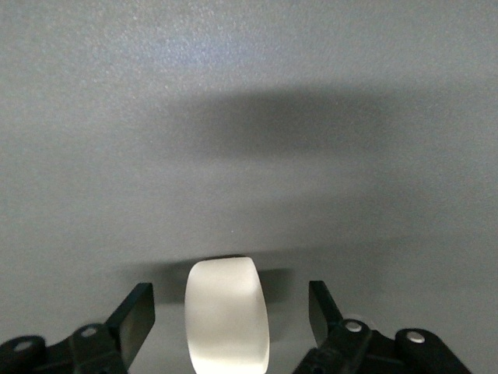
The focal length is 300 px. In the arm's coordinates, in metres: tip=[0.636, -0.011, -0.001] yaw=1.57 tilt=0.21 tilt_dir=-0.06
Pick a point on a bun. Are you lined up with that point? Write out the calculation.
Bun: at (227, 316)
Spot straight below the gripper: (232, 304)
Offset right in the picture ≈ 0.000 m
Offset up in the picture ≈ 0.018 m, ignoring height (the point only appears below the landing spot because of the viewpoint)
Picture right, in the arm's axes = (cos(yaw), sin(yaw)) = (cos(1.57), sin(1.57)) = (0.001, 1.000)
Picture up, in the arm's axes = (-sin(yaw), cos(yaw)) = (-1.000, 0.001)
Move = offset right × picture right + offset up × picture up = 0.000 × (0.001, 1.000) + 0.018 × (-1.000, 0.001) = (-0.018, 0.000) m
New position = tip + move = (0.636, -0.011) + (-0.018, 0.000) = (0.618, -0.011) m
Length of the move = √((-0.018)² + 0.000²) = 0.018 m
Lined up (within 0.02 m)? 0.018 < 0.02, so yes
